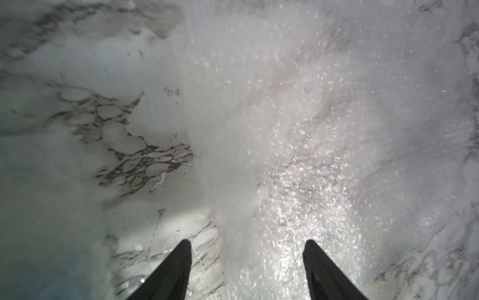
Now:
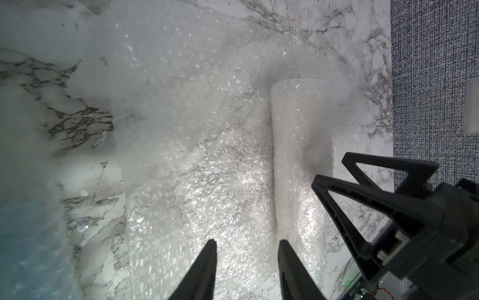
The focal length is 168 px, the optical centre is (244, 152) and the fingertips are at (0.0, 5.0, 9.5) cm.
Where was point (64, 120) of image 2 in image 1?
[123, 162]
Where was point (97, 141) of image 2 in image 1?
[155, 185]
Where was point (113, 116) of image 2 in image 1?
[173, 154]
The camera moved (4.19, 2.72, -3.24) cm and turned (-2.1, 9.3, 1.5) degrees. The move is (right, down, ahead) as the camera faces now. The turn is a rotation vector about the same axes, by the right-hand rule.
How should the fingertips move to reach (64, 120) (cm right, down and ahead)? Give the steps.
In image 1: (123, 162)
Lens distortion: small
Without the rotation = (123, 162) rotated by (2.1, -9.3, -1.5) degrees = (76, 161)
Shift in y = 161 - 120 = 41 px
Pixels from centre = 161 - 152 = 9 px
Depth = (focal length * move down - pixels from centre * move ahead) / shift = (168 * 2.72 - 9 * (-3.24)) / 41 = (456.96 - (-29.16)) / 41 = 486.12 / 41 = 11.9 cm
Right of the camera = (x - centre x) * depth / focal length = (64 - 244) * 11.9 / 168 = -12.8 cm
Down from the camera = (y - centre y) * depth / focal length = (120 - 152) * 11.9 / 168 = -2.3 cm
From the fingertips = (right, down, depth) - fingertips = (-12.8, -2.3, 11.9) - (0.0, 5.0, 9.5) = (-12.8, -7.3, 2.4) cm
If I closed now, would that point be between the fingertips? no
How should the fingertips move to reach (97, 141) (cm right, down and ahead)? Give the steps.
In image 1: (155, 185)
Lens distortion: small
Without the rotation = (155, 185) rotated by (2.1, -9.3, -1.5) degrees = (118, 185)
Shift in y = 185 - 141 = 44 px
Pixels from centre = 185 - 152 = 33 px
Depth = (focal length * move down - pixels from centre * move ahead) / shift = (168 * 2.72 - 33 * (-3.24)) / 44 = (456.96 - (-106.92)) / 44 = 563.88 / 44 = 12.8 cm
Right of the camera = (x - centre x) * depth / focal length = (97 - 244) * 12.8 / 168 = -11.2 cm
Down from the camera = (y - centre y) * depth / focal length = (141 - 152) * 12.8 / 168 = -0.8 cm
From the fingertips = (right, down, depth) - fingertips = (-11.2, -0.8, 12.8) - (0.0, 5.0, 9.5) = (-11.2, -5.8, 3.3) cm
If I closed now, would that point be between the fingertips? no
